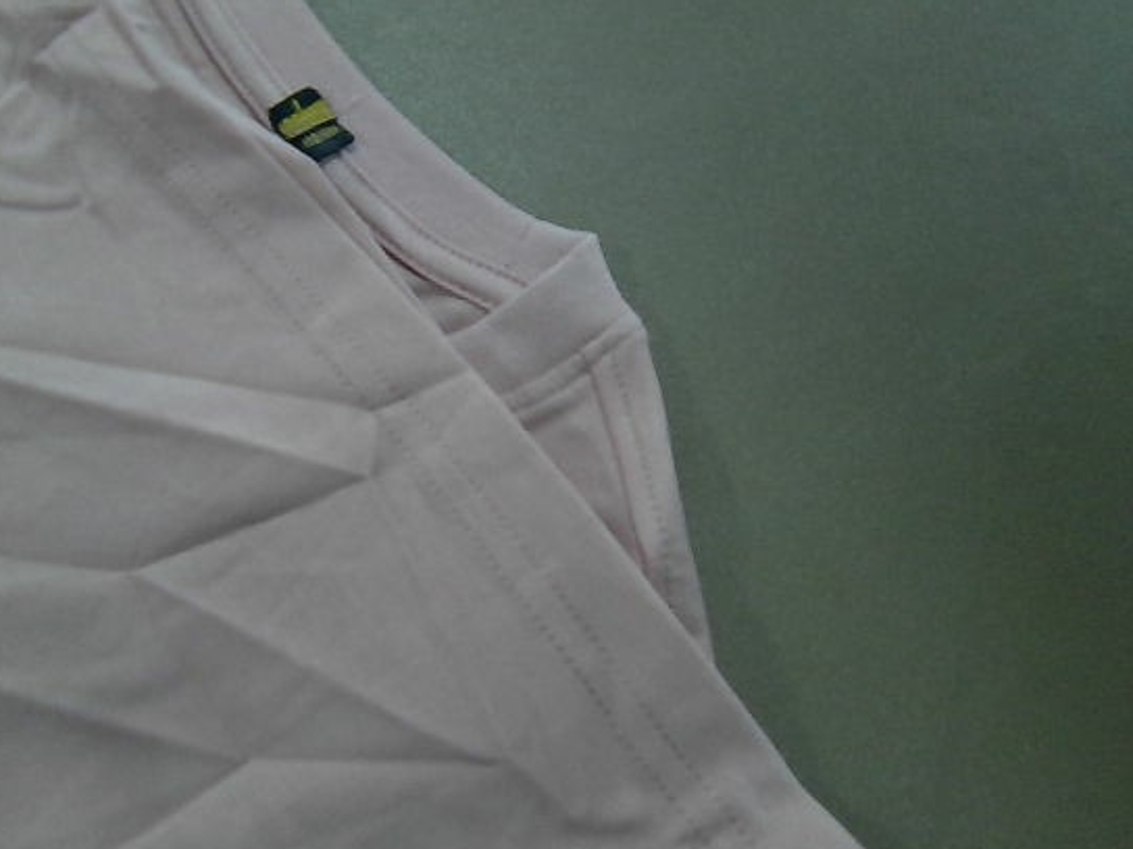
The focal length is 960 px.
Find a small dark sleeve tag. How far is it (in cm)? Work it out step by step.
Pixel: (305, 121)
Opposite edges: (289, 142), (330, 110)
Span in pixels = sqrt((330 - 289)**2 + (142 - 110)**2) = 52 px
Physical span ~ 1.1 cm
Depth = focal length * physical span / span in pixels = 960 * 1.1 / 52 = 20.3 cm
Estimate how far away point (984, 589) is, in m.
0.177
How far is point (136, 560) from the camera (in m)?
0.174
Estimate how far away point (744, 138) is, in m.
0.207
